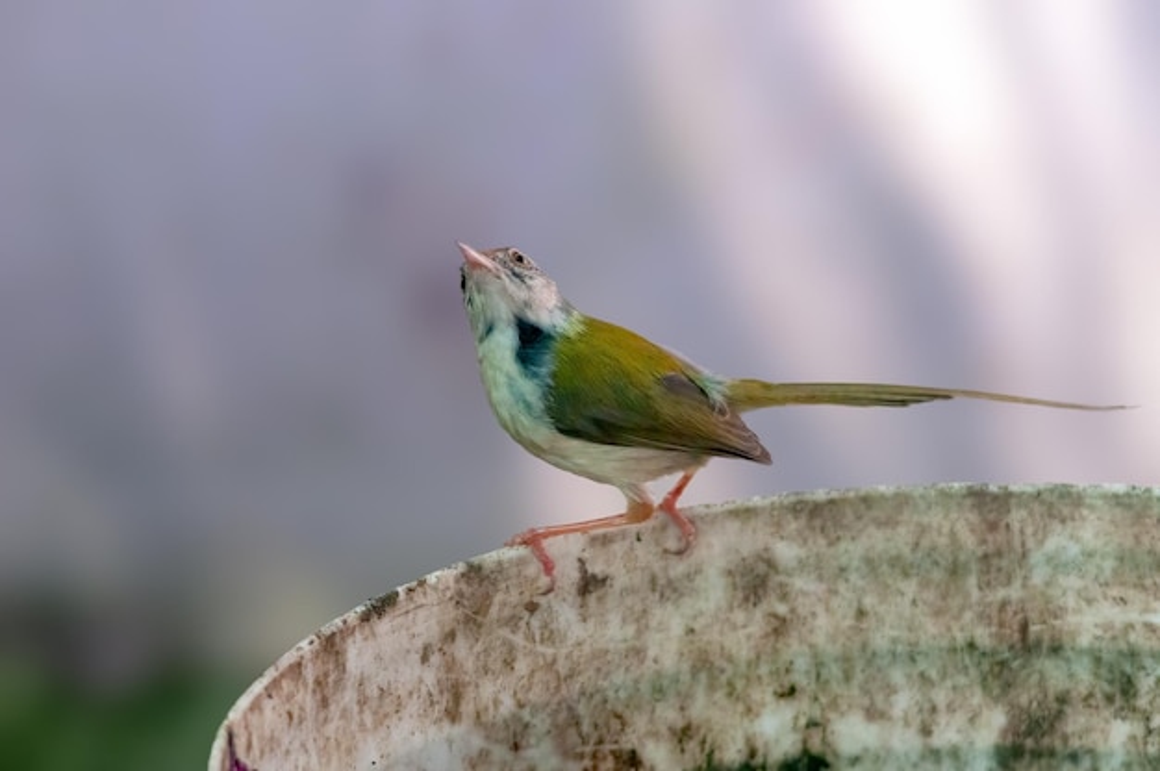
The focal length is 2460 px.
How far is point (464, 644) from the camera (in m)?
0.387
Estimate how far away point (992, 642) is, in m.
0.428
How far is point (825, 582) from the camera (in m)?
0.421
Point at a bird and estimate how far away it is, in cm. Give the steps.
Location: (625, 393)
Endpoints: (480, 360), (1092, 404)
Apparent span = sqrt((1092 - 480)^2 + (404 - 360)^2) = 614 px
Real span ≈ 10.2 cm
Depth = focal length * real span / apparent span = 2460 * 10.2 / 614 = 40.9 cm
